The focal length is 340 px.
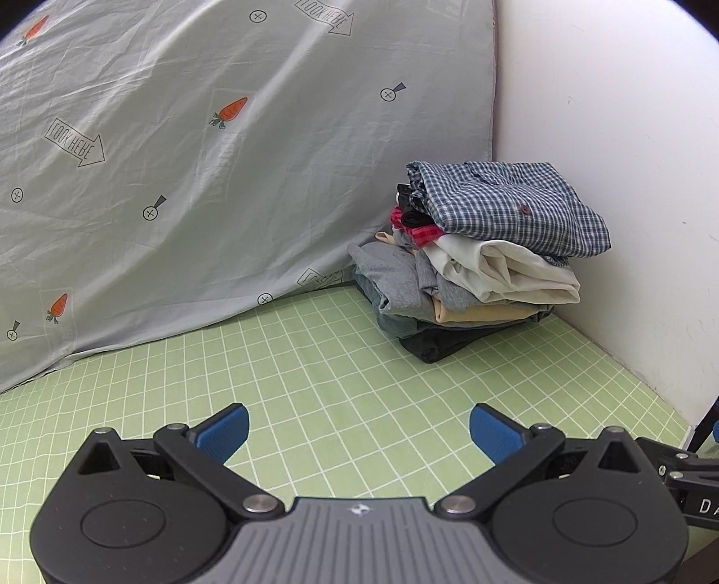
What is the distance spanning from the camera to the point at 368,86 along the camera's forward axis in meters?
0.496

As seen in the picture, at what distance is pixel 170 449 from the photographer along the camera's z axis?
0.250 feet

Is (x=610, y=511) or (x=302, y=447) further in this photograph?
(x=302, y=447)

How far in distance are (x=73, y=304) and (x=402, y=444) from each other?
63.1 cm

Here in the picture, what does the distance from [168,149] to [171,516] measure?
0.575m

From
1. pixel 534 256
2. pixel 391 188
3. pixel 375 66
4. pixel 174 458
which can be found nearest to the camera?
pixel 174 458

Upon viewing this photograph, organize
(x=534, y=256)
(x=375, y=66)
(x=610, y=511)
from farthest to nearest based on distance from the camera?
(x=375, y=66)
(x=534, y=256)
(x=610, y=511)

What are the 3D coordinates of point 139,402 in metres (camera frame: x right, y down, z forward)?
(-0.343, 0.118, 0.435)

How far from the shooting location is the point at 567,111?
1.439 ft

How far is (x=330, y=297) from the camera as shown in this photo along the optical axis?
69.4 centimetres

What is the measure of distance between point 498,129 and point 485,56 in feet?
0.590

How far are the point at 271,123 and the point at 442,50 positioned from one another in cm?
38.0

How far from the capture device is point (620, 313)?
1.638 ft

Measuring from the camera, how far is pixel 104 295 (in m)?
0.502

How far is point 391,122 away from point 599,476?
65.0 cm

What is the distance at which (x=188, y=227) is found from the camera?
0.529 meters

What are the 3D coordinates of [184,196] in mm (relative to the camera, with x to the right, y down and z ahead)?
(-301, -227, 494)

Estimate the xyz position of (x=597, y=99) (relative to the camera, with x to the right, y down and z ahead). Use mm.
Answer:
(419, -400, 372)

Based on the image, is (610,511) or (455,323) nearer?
(610,511)

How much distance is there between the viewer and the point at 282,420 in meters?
0.434

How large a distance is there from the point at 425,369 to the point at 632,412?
0.381 m

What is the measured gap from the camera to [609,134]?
388 mm
